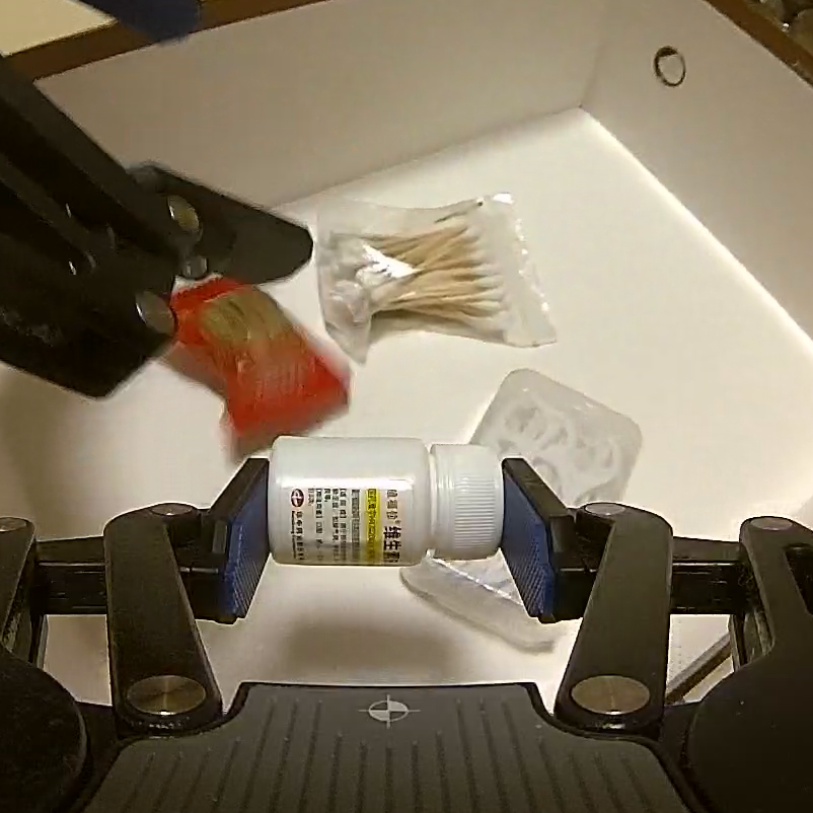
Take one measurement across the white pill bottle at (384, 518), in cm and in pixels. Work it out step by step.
Actual span ≈ 2.2 cm
Edges: (384, 564), (386, 438)
Apparent span = √((386 - 384)² + (564 - 438)²) = 126 px
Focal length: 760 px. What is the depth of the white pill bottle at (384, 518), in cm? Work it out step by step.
Distance from the camera = focal length × actual span / apparent span = 760 × 2.2 / 126 = 13.3 cm
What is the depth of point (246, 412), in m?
0.255
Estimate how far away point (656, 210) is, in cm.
37.6
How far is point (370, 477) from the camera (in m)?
0.126
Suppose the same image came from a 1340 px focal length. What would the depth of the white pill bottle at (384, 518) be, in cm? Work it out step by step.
Distance from the camera = focal length × actual span / apparent span = 1340 × 2.2 / 126 = 23.4 cm
